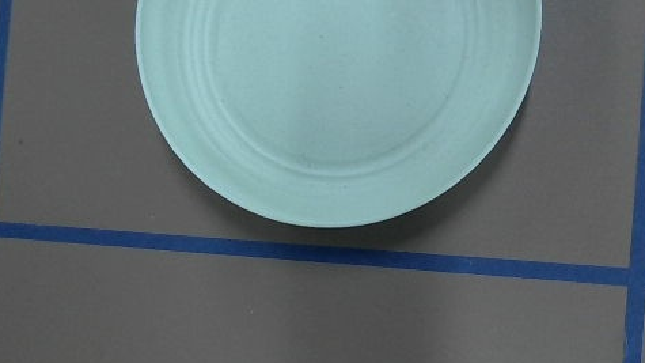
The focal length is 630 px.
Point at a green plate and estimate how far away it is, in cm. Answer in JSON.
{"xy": [338, 50], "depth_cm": 37.4}
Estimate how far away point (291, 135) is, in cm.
37.6
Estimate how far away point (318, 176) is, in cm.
37.0
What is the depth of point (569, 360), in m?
0.36
